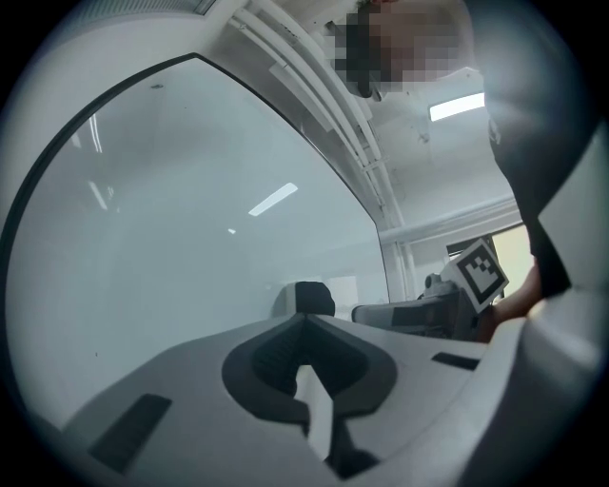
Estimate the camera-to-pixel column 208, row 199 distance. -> roughly 14.7 cm
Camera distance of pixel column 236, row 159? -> roughly 18.7 cm
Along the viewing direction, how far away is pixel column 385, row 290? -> roughly 78.3 cm
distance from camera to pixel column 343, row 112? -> roughly 106.9 cm
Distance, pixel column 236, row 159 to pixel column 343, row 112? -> roughly 151.2 cm
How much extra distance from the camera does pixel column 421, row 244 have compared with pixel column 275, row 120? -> roughly 179.7 cm
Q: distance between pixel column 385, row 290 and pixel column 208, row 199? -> roughly 94.0 cm
